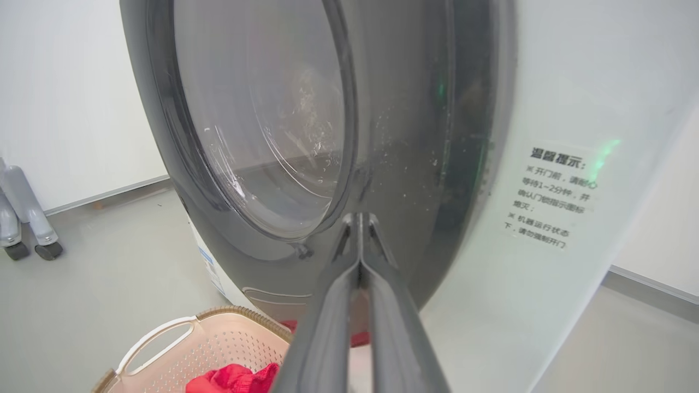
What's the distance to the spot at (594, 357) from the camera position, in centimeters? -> 46.8 cm.
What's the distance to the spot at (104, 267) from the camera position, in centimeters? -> 69.1 cm.
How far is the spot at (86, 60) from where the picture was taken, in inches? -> 29.1 in.
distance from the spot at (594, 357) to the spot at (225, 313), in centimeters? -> 66.1 cm.
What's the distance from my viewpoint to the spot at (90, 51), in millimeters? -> 741 mm.
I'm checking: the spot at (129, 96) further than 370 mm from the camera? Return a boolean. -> True
